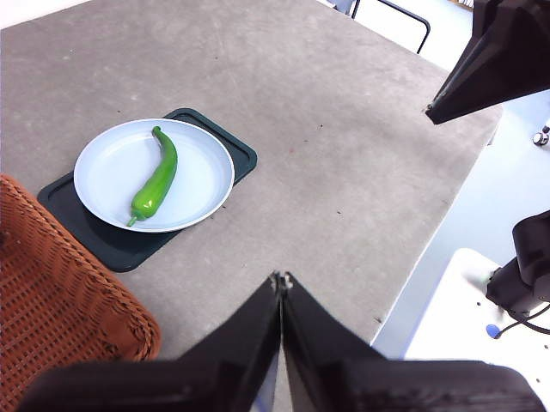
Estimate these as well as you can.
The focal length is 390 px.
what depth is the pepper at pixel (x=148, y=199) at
48.8 cm

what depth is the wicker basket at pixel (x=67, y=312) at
40.8 cm

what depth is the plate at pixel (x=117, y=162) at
54.4 cm

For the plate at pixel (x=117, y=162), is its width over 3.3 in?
yep

